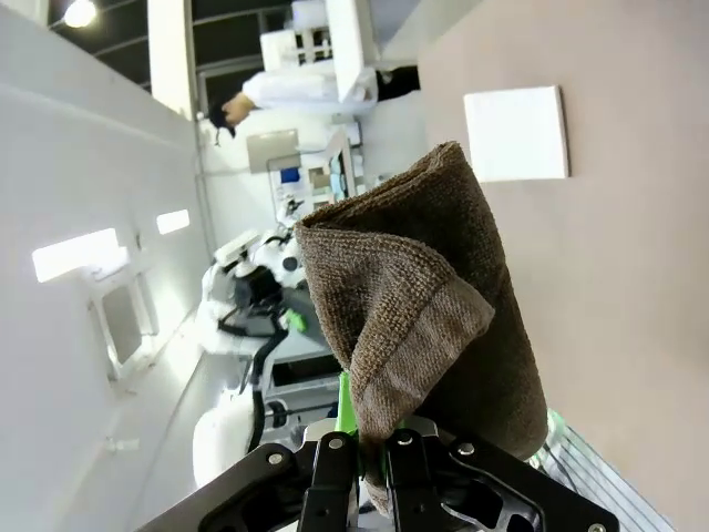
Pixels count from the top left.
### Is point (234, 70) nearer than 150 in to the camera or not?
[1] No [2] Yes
1

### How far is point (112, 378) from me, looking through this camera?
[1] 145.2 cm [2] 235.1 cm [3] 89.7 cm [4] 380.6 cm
2

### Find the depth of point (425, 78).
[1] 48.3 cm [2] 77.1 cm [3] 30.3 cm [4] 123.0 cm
2

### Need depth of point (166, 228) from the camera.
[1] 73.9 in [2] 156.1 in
2

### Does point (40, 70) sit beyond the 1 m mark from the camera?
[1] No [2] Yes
2

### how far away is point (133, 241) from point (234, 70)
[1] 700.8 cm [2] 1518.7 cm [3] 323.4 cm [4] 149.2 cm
3

